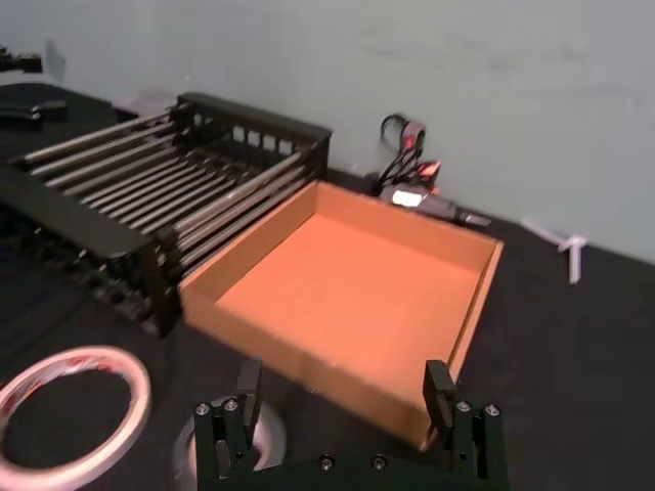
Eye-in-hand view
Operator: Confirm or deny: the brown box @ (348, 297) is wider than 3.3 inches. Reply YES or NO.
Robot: YES
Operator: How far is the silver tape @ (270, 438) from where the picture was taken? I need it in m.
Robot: 0.24 meters, roughly.
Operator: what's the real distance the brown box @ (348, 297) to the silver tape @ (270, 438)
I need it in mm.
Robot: They're about 142 millimeters apart.
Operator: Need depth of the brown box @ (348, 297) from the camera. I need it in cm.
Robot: Around 35 centimeters.
